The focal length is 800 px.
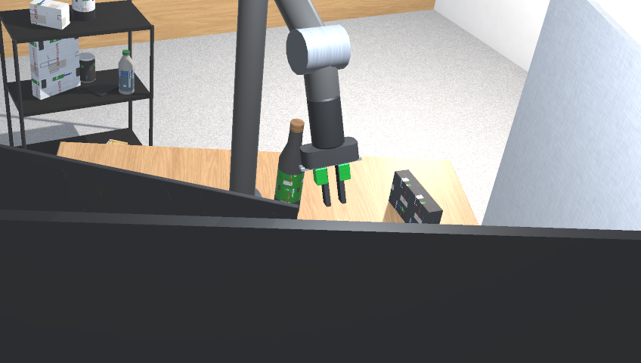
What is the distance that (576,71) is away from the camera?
5.713 feet

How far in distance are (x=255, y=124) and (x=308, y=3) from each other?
34.9 cm

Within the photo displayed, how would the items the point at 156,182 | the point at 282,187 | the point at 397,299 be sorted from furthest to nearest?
the point at 282,187 > the point at 156,182 > the point at 397,299

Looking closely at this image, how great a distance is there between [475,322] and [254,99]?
0.60 meters

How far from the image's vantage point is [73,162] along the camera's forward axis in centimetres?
115.6

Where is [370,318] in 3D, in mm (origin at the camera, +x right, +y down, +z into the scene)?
(68, 186, 1093)

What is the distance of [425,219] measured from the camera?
5.765ft

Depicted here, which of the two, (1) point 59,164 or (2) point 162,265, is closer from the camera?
(2) point 162,265

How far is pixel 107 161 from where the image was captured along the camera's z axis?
1895 millimetres

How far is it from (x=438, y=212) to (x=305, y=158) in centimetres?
61.0

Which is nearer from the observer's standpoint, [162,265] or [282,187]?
[162,265]

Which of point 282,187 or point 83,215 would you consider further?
point 282,187

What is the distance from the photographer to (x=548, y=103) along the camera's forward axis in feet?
6.14

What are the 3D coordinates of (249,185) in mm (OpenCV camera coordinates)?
(-138, 8, 1567)

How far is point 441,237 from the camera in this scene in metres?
1.02

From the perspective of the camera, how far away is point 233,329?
107.6cm

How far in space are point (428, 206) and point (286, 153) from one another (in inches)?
13.12

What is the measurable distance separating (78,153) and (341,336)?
3.419 feet

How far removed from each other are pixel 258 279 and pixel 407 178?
871 millimetres

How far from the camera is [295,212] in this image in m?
1.14

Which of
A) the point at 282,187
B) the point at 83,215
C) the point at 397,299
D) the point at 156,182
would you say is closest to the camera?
the point at 83,215

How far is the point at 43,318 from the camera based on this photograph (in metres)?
1.03

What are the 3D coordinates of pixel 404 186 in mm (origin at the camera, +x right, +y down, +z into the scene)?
(192, 11, 1827)
